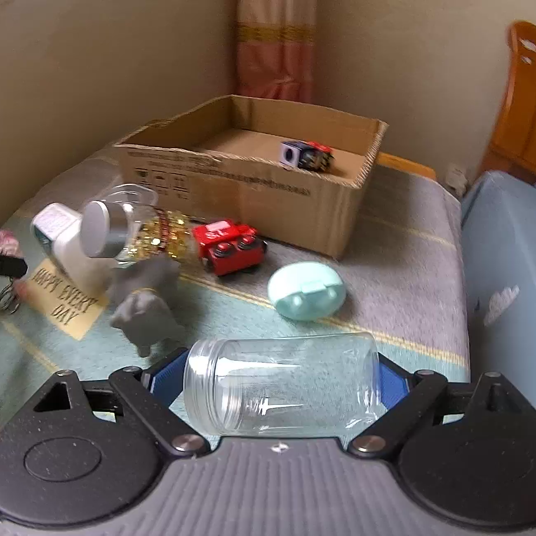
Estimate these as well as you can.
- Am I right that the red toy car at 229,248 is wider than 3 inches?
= nope
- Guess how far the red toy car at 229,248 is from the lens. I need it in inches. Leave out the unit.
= 9.3
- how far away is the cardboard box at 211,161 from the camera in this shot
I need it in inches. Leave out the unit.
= 9.5
